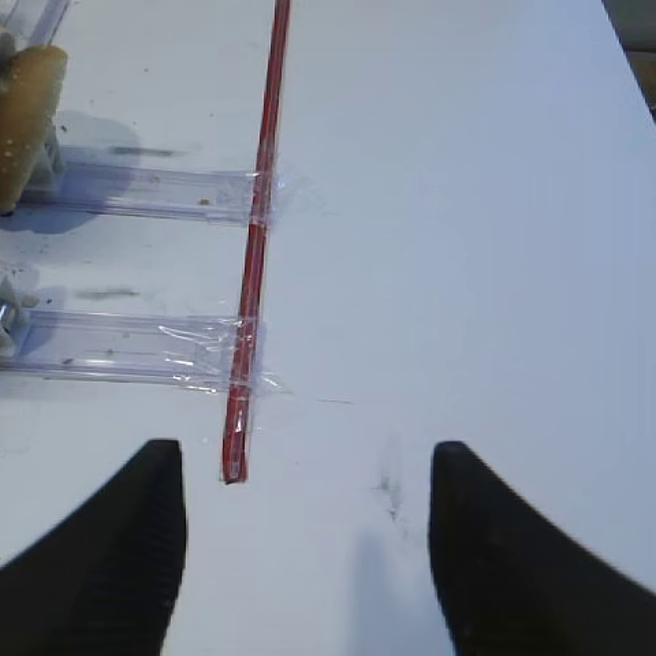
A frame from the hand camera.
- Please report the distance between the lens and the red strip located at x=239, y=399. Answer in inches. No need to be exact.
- 13 inches
